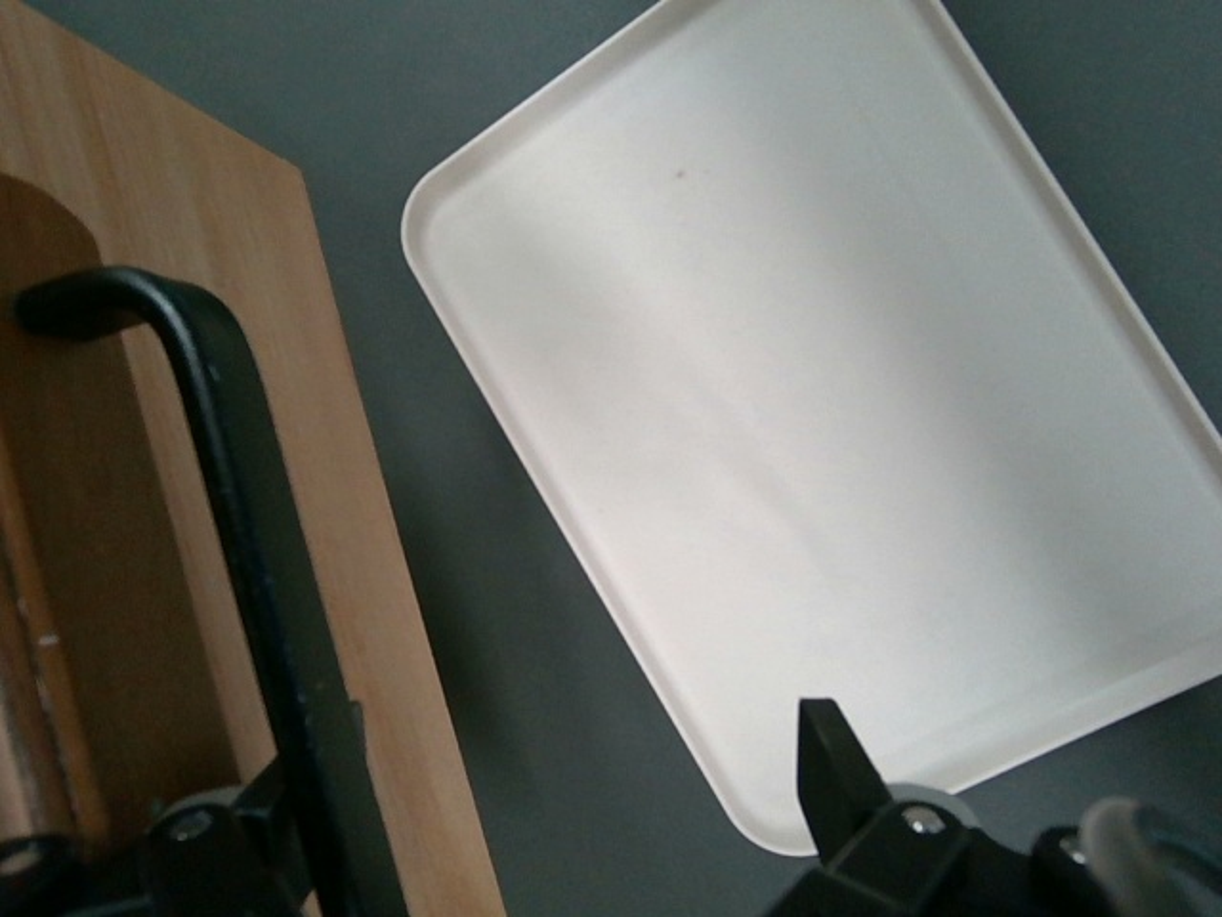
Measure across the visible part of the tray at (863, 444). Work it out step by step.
Actual size ≈ 27.1 cm
Edges: (576, 550), (1095, 247)
Apparent size = √((1095 - 576)² + (550 - 247)²) = 601 px
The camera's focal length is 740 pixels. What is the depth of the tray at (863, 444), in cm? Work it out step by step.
Depth = focal length × actual size / apparent size = 740 × 27.1 / 601 = 33.4 cm
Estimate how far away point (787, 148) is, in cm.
34.1
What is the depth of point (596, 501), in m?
0.37
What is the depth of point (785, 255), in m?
0.34
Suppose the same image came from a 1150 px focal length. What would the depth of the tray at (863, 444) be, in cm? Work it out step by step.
Depth = focal length × actual size / apparent size = 1150 × 27.1 / 601 = 51.9 cm
